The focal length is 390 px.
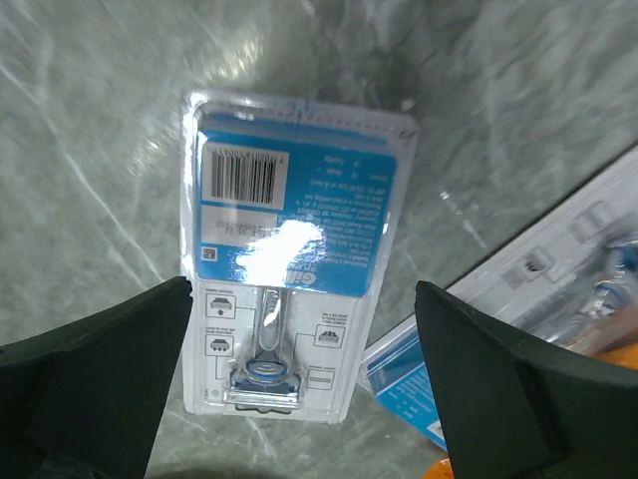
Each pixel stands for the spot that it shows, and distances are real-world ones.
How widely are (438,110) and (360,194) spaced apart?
5.2 centimetres

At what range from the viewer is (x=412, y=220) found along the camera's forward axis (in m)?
0.193

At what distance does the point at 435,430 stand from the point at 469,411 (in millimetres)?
158

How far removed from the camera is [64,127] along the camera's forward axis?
16.8 centimetres

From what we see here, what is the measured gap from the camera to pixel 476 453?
92 mm

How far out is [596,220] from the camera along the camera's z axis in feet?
0.636

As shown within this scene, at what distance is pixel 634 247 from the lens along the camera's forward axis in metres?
0.201

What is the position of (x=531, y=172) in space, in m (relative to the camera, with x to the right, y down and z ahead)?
(0.101, -0.033, 0.183)

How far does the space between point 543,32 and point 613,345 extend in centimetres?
18.8

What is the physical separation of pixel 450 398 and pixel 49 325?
8.57 inches

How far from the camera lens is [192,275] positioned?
0.205 metres

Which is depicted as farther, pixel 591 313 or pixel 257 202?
pixel 591 313

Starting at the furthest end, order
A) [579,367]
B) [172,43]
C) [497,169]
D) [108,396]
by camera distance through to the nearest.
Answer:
[497,169]
[172,43]
[108,396]
[579,367]

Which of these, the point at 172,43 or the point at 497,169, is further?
the point at 497,169

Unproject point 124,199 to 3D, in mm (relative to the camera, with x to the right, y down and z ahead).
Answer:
(-92, -20, 184)

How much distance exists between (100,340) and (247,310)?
0.130 m

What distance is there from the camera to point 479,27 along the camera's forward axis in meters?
0.155

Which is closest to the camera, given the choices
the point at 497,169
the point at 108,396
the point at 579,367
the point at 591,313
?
the point at 579,367

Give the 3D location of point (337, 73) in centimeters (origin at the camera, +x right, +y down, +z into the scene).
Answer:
(0.8, -7.0, 16.1)

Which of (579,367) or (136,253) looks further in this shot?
(136,253)

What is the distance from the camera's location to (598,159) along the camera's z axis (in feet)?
0.594

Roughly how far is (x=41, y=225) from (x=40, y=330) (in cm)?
6.9

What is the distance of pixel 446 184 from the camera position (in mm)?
185
